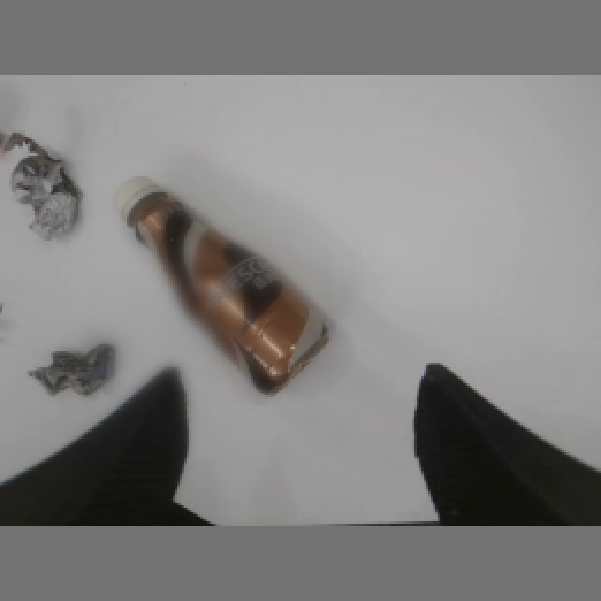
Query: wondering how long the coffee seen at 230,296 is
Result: 6.5 inches
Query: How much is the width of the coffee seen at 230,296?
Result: 2.0 inches
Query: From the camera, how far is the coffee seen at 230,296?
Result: 10.5 inches
